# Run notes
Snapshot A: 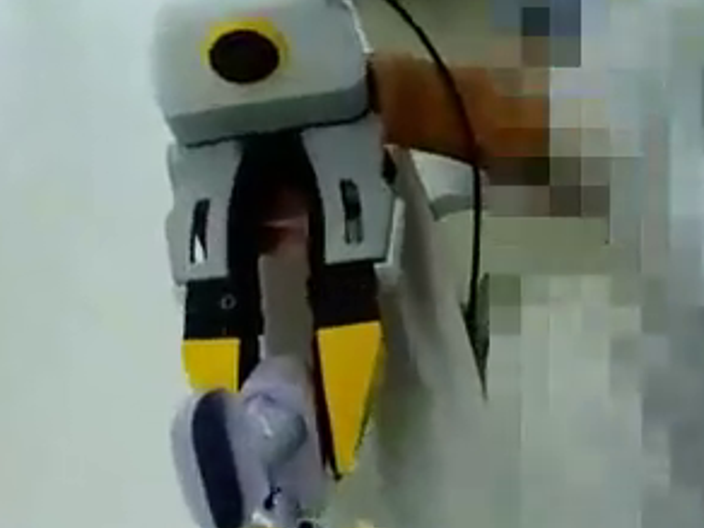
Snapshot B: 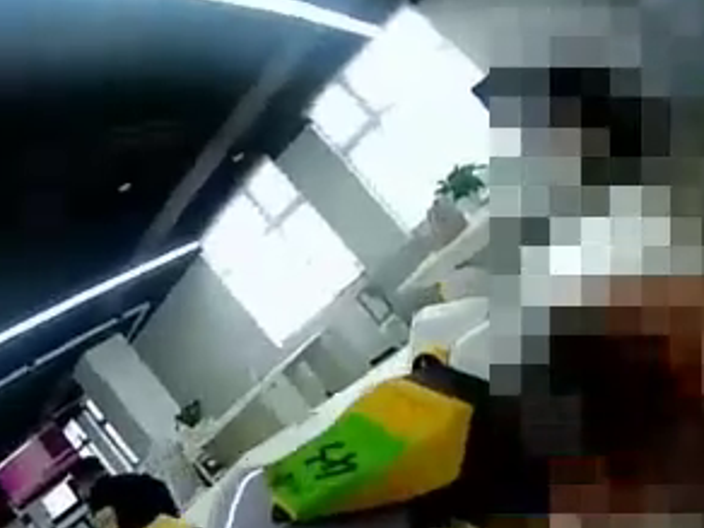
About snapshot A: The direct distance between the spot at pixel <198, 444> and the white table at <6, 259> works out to 0.233 m.
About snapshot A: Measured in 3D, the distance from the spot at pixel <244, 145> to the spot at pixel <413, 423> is 0.143 m.
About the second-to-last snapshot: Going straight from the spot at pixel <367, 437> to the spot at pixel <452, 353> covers 0.062 m.
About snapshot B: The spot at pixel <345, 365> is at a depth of 4.979 m.
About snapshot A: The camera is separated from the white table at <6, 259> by 0.266 m.
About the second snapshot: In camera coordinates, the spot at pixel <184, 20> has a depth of 2.655 m.
